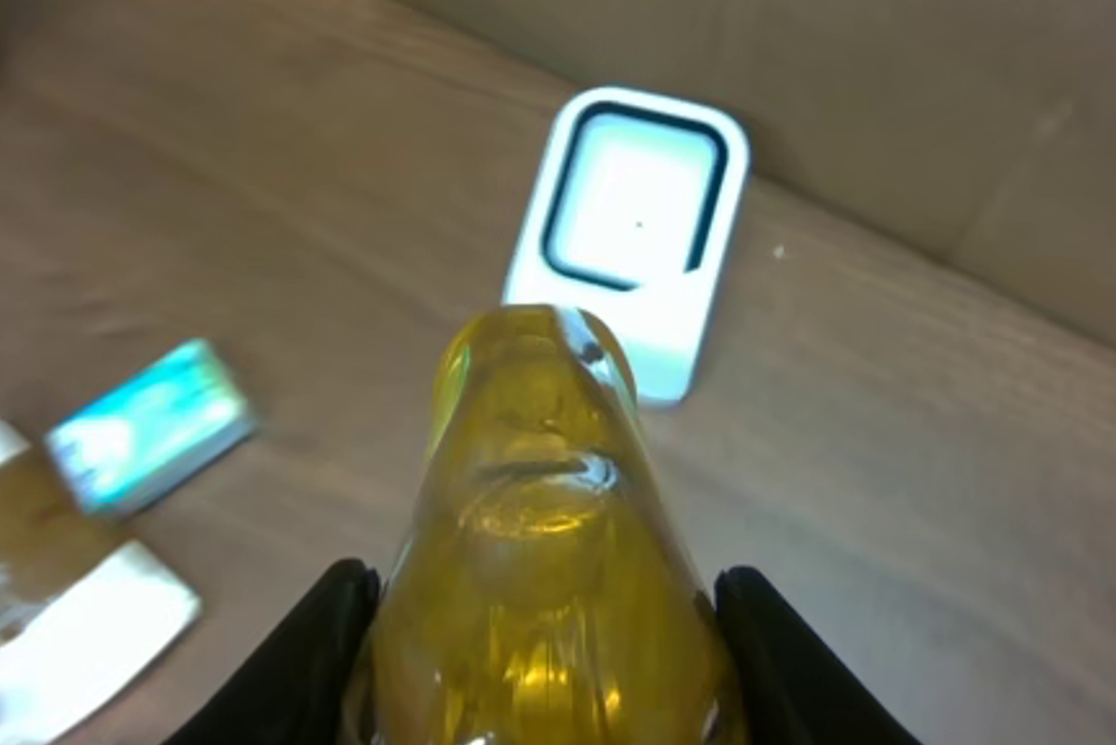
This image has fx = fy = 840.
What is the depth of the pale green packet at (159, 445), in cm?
39.4
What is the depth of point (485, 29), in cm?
51.4
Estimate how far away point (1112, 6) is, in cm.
27.6
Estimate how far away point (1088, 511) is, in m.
0.371
